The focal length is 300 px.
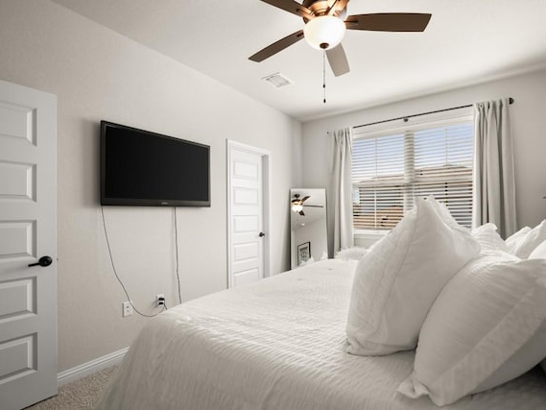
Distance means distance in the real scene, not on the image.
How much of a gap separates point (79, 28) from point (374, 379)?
300 centimetres

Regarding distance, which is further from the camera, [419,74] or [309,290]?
[419,74]

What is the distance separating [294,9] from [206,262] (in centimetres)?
253

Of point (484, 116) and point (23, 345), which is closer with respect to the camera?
point (23, 345)

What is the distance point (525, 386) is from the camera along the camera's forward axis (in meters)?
0.74

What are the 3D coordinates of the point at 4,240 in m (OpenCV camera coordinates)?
(-1.65, 0.22, 1.87)

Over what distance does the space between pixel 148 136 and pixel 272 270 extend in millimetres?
2465

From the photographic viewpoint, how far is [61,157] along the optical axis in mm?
2236

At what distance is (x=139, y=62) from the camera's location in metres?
2.75

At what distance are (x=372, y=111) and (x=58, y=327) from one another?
14.2ft

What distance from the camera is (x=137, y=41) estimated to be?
2727 millimetres

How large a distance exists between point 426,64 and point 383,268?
3010 millimetres

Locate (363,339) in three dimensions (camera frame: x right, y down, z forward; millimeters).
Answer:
(290, 431, 948)

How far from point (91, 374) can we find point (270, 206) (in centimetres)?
270

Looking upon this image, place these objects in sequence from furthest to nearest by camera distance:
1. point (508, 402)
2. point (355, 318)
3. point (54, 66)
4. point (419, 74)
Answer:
point (419, 74)
point (54, 66)
point (355, 318)
point (508, 402)

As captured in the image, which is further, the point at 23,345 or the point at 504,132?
the point at 504,132

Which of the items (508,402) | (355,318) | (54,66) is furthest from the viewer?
(54,66)

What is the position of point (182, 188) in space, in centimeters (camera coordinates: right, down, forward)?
(-91, -16, 304)

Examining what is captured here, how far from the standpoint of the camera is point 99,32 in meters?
2.47

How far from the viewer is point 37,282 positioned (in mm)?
1991

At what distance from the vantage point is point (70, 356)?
2248 mm

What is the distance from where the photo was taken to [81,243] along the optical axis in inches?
91.5

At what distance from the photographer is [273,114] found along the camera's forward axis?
14.5 ft
